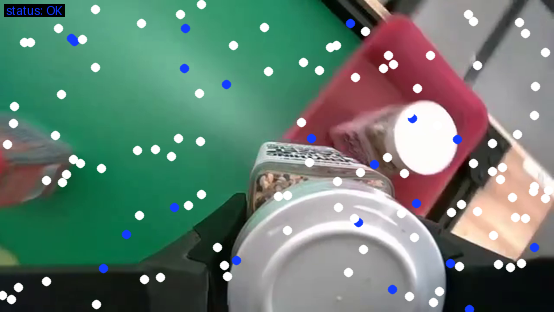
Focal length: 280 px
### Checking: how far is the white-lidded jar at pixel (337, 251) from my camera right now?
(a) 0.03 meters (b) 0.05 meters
(b)

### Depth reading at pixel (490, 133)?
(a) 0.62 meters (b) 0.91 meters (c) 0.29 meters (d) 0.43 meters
(c)

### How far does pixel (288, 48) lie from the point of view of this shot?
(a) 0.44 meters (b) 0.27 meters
(b)

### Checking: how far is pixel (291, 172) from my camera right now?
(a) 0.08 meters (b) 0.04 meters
(a)

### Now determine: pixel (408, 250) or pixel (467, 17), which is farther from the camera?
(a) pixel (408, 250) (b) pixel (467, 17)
(b)

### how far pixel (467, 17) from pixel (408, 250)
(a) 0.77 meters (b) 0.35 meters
(b)

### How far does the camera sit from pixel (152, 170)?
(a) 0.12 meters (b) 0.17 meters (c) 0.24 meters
(c)

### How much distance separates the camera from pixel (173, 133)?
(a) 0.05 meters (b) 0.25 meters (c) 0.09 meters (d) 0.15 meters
(b)

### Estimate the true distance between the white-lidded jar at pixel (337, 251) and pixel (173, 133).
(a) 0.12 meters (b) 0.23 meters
(b)

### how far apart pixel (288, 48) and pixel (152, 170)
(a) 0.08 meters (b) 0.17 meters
(b)

